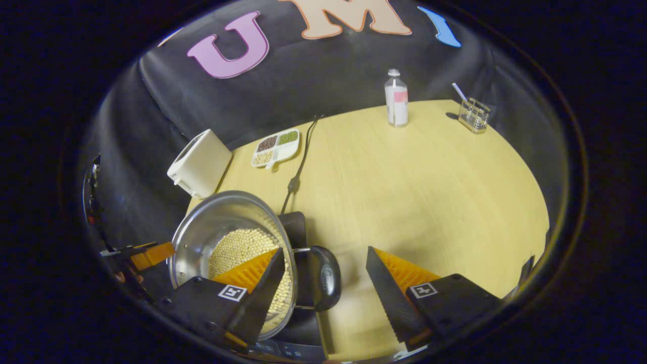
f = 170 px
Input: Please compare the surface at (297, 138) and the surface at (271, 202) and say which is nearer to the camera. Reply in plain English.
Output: I'd say the surface at (271, 202).
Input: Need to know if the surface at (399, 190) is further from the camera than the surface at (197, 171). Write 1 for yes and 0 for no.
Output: 0
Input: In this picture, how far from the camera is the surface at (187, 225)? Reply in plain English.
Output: About 21.6 centimetres.
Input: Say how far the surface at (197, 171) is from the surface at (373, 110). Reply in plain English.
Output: Estimated: 61.4 centimetres.
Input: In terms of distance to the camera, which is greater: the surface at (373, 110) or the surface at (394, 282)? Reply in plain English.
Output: The surface at (373, 110) is farther.
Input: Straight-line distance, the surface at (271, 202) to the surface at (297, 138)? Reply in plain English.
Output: About 23.3 centimetres, straight-line.
